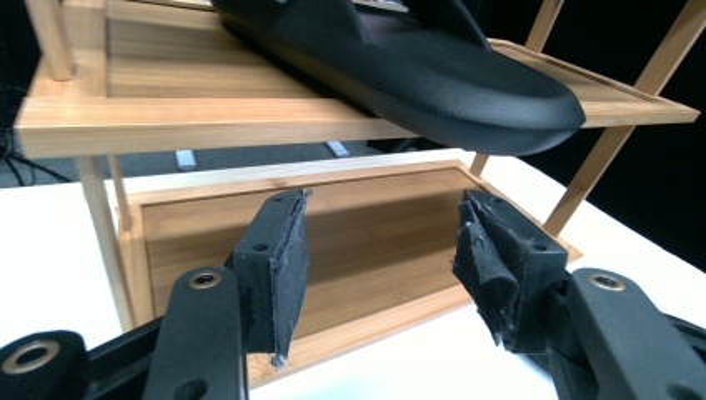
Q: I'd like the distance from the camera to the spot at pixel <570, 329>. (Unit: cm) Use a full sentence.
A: The camera sees the spot at pixel <570, 329> at a depth of 7 centimetres.
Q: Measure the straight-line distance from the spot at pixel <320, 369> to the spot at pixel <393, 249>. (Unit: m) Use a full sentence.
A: The distance of the spot at pixel <320, 369> from the spot at pixel <393, 249> is about 0.15 metres.
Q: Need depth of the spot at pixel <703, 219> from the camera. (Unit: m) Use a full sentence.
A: The distance from the camera to the spot at pixel <703, 219> is 0.85 metres.
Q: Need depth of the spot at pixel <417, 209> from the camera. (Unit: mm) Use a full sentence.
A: Relative to the camera, the spot at pixel <417, 209> sits at a depth of 442 millimetres.
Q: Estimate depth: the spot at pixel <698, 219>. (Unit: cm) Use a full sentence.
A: Along the camera's viewing axis, the spot at pixel <698, 219> is 86 centimetres out.
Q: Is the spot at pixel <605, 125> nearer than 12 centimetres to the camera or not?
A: No
